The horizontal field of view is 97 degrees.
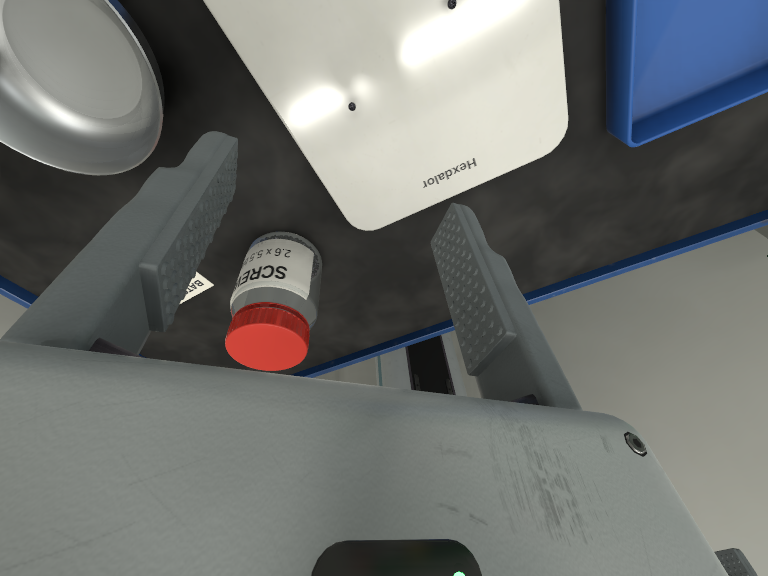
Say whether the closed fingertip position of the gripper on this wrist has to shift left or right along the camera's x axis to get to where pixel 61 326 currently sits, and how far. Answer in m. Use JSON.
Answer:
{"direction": "left", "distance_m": 0.036}

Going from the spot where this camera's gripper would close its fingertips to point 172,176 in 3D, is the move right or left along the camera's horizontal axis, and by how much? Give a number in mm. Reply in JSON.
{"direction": "left", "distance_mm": 41}

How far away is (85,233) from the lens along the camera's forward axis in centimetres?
28.1

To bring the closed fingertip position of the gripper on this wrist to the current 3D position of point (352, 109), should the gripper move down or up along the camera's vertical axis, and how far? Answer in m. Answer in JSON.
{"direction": "up", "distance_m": 0.069}

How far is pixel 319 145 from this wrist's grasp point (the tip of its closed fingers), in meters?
0.11

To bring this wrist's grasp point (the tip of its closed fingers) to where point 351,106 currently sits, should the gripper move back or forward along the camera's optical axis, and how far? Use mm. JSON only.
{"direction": "forward", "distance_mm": 66}

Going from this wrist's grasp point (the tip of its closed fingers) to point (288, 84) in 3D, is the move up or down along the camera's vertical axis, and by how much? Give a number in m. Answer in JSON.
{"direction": "up", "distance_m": 0.081}

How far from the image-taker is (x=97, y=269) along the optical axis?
2.48 inches

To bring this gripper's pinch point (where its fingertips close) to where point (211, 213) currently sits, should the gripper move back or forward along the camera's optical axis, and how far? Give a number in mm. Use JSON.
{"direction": "back", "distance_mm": 39}

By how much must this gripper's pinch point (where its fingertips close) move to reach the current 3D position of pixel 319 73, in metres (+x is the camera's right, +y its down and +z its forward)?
(-0.023, -0.086, 0.059)

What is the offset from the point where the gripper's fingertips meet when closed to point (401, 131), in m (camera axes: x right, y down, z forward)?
(0.027, -0.064, 0.085)

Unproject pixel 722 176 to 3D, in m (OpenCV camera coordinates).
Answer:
(0.285, -0.094, 0.287)

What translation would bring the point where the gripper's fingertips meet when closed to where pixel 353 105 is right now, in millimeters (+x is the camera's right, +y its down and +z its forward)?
(-3, -71, 66)

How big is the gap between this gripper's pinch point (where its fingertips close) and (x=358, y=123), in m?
0.10

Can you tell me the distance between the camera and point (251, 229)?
290mm

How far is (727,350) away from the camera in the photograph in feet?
3.29

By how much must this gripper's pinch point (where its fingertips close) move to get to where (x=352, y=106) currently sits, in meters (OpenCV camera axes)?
(-0.004, -0.071, 0.066)
